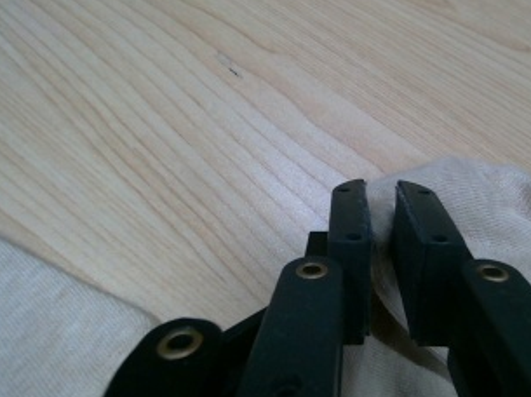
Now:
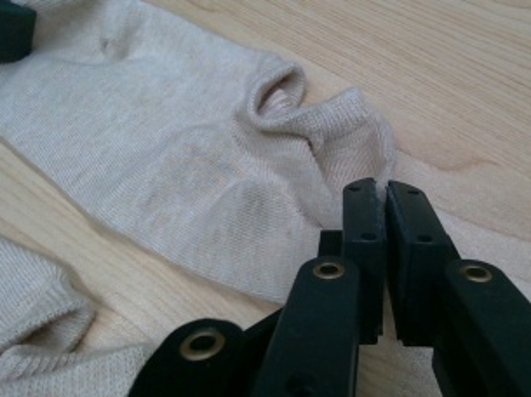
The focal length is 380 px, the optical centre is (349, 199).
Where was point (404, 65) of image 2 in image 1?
[461, 131]
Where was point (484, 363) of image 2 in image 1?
on the gripper
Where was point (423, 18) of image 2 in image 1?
[476, 83]
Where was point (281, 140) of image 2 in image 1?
hidden
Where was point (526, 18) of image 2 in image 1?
out of view
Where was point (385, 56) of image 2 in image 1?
[443, 120]
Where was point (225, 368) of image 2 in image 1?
on the gripper
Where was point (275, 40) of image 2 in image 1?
[338, 91]
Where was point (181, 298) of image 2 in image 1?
hidden
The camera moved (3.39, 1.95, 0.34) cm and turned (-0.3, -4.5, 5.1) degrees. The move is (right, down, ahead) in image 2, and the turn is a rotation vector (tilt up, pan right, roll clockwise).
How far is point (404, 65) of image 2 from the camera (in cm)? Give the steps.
Same point in image 1: (461, 131)
Lens distortion: small
Without the rotation = (461, 131) rotated by (0.3, 4.5, -5.1) degrees = (488, 116)
Shift in x = 488 - 404 = 84 px
Pixels from centre = 488 - 349 = 139 px
Depth = (focal length × move right - pixels from centre × move ahead) / shift = (380 × 3.39 - 139 × 0.34) / 84 = (1288.2 - 47.26) / 84 = 1240.94 / 84 = 14.8 cm
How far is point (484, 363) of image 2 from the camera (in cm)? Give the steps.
Same point in image 1: it moves with the camera, so can't triangulate
Depth ≈ 5.3 cm
